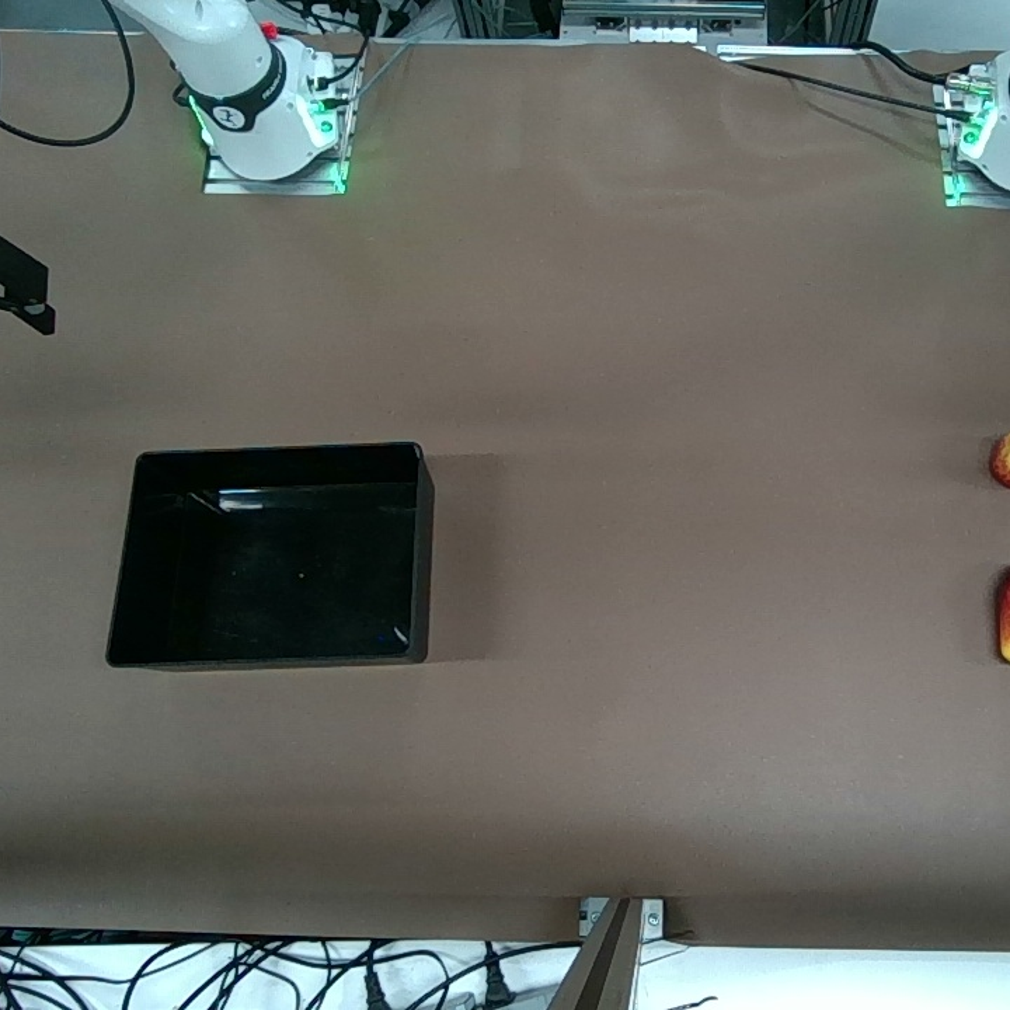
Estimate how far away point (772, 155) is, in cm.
126.3
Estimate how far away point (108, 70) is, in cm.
132.1
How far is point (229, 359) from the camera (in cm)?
117.6
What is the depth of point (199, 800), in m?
1.002
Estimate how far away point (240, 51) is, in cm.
109.6
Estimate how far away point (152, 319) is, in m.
1.196
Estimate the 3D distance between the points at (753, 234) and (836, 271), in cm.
12.2
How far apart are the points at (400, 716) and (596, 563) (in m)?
0.282
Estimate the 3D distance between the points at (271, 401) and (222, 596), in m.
0.253
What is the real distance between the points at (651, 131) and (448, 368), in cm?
44.9
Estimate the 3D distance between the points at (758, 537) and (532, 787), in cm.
38.8
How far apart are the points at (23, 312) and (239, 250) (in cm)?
62.3
